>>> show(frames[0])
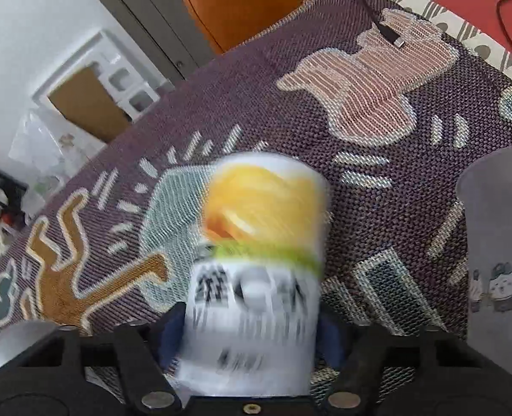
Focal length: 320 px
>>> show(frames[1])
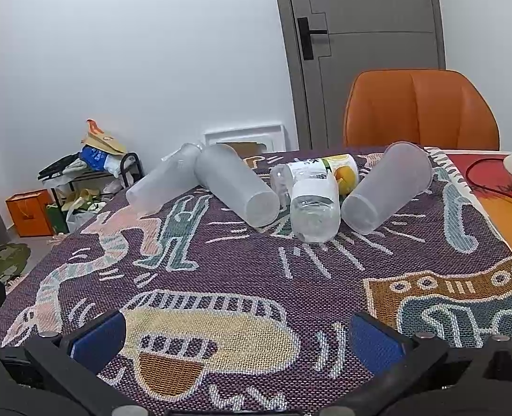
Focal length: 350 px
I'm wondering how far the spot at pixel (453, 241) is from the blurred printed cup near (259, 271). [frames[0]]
roughly 4.2 in
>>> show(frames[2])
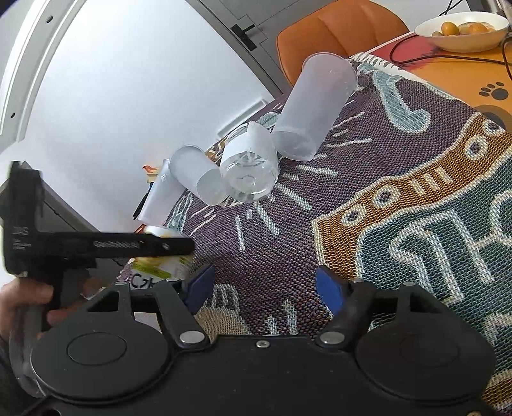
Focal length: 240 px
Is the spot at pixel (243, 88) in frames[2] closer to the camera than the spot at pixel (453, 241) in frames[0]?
no
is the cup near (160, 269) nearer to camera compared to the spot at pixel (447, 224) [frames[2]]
no
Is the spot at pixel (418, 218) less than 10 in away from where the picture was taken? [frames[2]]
yes
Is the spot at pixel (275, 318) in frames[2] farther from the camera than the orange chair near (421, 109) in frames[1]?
no
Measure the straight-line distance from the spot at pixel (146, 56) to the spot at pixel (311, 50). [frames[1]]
roughly 35.7 in
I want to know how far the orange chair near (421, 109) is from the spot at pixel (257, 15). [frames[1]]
roughly 44.2 in
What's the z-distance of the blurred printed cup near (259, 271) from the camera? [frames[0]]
roughly 4.4 in
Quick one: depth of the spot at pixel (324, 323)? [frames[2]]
roughly 5.1 in
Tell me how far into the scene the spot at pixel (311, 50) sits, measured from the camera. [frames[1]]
roughly 66.0 in
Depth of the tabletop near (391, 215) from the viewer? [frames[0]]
roughly 6.3 in
